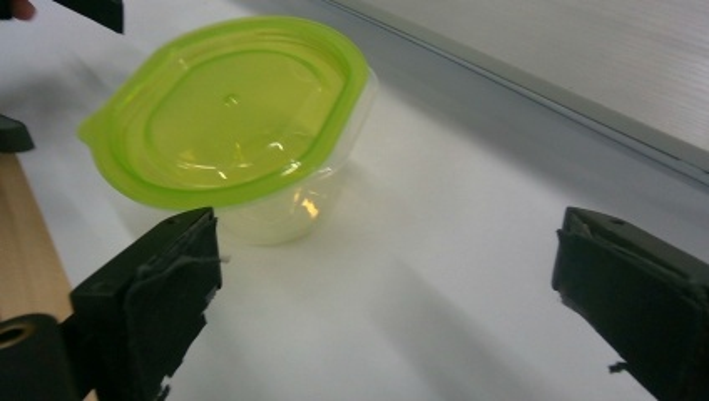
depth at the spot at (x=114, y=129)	14.0 centimetres.
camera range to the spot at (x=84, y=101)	25.6 centimetres.
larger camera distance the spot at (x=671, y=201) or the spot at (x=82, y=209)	The spot at (x=82, y=209).
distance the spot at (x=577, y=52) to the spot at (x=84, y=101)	31.8 centimetres.
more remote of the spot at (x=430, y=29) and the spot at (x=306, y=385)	The spot at (x=430, y=29).
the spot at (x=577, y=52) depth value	19.4 centimetres.
